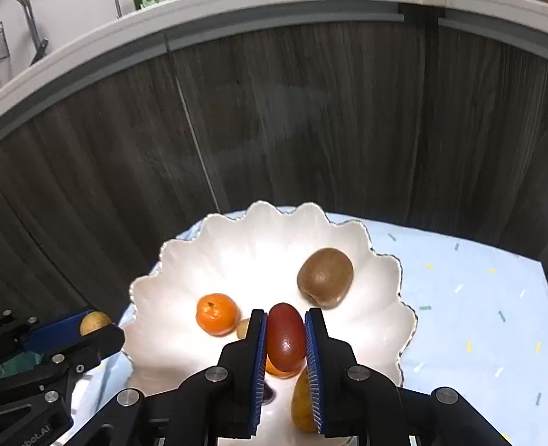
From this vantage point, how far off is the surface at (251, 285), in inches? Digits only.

13.7

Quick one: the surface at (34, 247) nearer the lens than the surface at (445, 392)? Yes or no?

No

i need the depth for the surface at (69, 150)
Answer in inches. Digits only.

15.1

